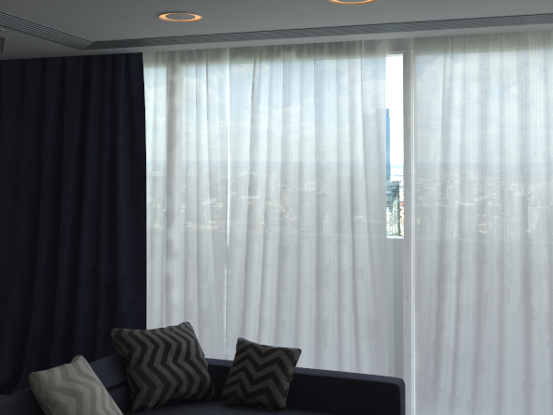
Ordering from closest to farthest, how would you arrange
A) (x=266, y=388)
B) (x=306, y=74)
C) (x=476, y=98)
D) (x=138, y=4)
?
(x=138, y=4), (x=266, y=388), (x=476, y=98), (x=306, y=74)

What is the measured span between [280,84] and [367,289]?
1.50 meters

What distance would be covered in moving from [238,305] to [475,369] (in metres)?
1.60

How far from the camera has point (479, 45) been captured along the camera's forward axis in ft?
17.0

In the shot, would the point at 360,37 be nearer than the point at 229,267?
Yes

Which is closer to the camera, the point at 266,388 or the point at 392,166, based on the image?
the point at 266,388

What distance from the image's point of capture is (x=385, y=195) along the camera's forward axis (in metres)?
5.45

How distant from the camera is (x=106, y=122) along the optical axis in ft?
19.7

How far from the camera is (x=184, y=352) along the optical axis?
498 centimetres

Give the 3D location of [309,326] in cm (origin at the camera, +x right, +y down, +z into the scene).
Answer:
(22, 79, 568)

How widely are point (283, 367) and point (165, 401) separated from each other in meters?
0.70

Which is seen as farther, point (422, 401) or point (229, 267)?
point (229, 267)

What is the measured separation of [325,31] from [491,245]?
1666 mm

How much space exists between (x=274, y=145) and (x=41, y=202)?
6.03 ft

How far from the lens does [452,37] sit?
5.24 metres

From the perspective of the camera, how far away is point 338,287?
5555 mm

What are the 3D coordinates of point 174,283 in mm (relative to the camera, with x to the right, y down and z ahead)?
(-726, 538, 5940)

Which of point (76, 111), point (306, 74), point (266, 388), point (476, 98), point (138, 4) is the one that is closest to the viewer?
point (138, 4)

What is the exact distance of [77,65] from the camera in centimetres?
608

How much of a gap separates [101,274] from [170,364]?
1.38 meters

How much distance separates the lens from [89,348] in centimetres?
611

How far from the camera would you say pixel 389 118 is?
555 cm

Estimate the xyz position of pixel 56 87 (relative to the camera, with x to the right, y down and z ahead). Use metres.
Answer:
(-1.67, -0.90, 6.13)
